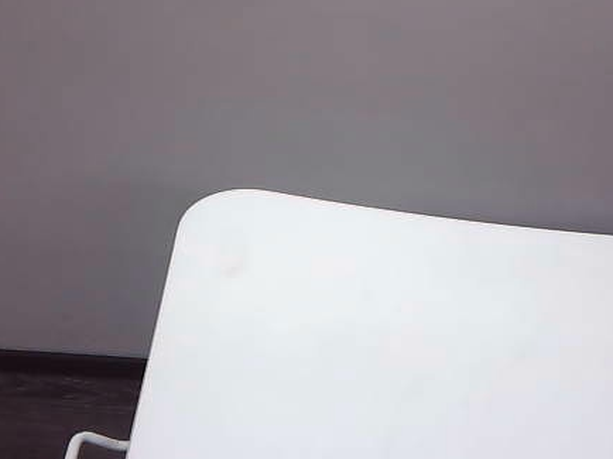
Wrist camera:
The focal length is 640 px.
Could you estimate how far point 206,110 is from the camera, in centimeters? 80.1 cm.
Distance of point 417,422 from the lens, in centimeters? 32.6 cm.
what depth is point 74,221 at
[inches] 36.2 in.
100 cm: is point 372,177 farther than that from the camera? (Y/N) N.
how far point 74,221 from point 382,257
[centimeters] 62.3 cm.
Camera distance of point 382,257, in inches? 16.6 in.
